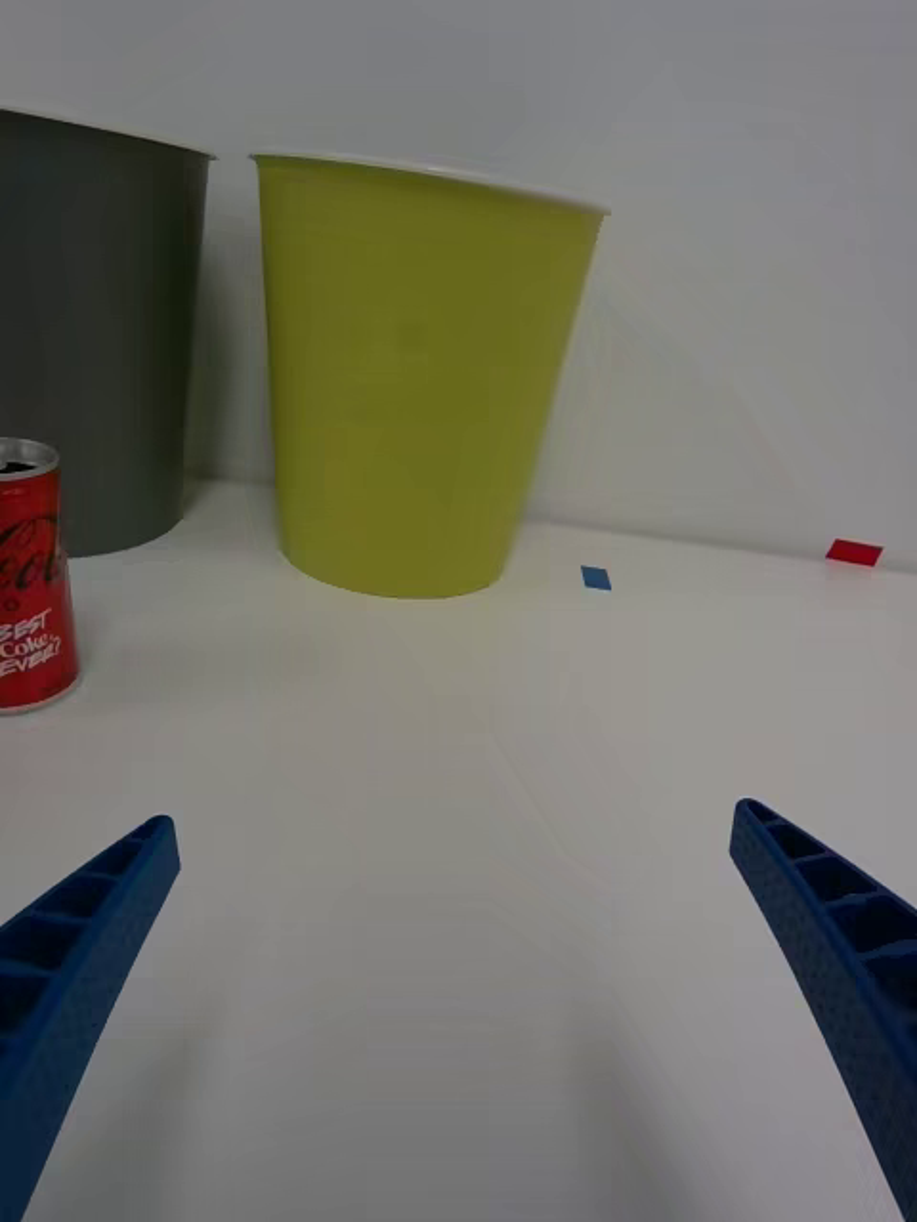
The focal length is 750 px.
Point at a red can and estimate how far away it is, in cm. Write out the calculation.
Pixel: (31, 577)
Edges: (40, 443), (40, 705)
Span in the image = 705 - 443 = 262 px
Real span ~ 10.9 cm
Distance from the camera = focal length * real span / span in the image = 750 * 10.9 / 262 = 31.2 cm
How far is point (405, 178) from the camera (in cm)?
33.7
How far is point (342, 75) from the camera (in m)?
0.48
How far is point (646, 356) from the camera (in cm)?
56.3
